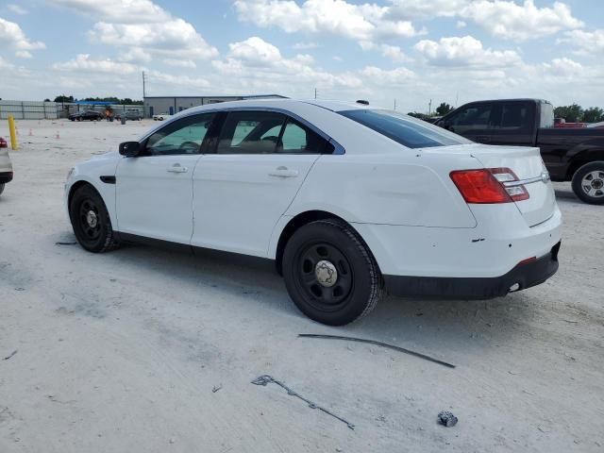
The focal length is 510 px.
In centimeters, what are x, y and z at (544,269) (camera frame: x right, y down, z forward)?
(160, 28, 336)

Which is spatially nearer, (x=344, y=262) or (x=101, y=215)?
(x=344, y=262)

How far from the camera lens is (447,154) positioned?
319cm

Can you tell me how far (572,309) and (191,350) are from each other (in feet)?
9.65

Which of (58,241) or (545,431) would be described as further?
(58,241)

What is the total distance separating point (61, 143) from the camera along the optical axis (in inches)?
851

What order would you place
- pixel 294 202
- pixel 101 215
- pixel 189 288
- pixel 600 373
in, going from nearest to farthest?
pixel 600 373 < pixel 294 202 < pixel 189 288 < pixel 101 215

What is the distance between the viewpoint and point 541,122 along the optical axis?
950 centimetres

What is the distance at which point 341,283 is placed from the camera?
3.57 m

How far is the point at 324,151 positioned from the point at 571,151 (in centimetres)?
704

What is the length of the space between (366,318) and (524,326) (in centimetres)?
114

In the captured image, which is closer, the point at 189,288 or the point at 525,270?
the point at 525,270

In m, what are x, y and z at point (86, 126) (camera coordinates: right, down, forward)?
(-18.95, -8.75, 44.78)

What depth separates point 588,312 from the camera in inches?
155

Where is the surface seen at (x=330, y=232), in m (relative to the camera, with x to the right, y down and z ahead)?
(0.20, 0.04, 3.49)

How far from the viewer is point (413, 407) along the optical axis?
2717 mm

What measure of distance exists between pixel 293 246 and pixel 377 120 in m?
1.14

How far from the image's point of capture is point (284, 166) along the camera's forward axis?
149 inches

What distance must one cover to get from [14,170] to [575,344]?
12.8m

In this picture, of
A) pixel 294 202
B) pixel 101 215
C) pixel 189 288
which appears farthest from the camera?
pixel 101 215

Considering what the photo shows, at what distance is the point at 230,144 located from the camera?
4.27 m

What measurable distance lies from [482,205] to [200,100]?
2327 inches

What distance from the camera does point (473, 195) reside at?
304 cm
